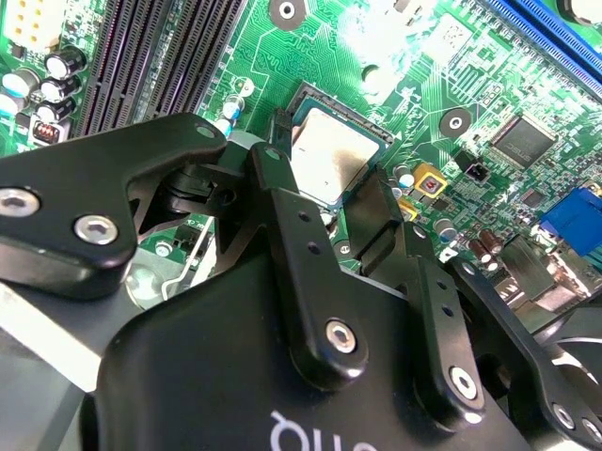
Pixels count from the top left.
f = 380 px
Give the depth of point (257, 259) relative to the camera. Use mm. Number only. 83
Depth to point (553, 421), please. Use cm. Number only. 8.3
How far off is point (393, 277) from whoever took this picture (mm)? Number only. 110
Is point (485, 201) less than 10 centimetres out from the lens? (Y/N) N
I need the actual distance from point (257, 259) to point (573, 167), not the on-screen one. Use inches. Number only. 5.8
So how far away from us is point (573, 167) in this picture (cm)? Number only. 15.5
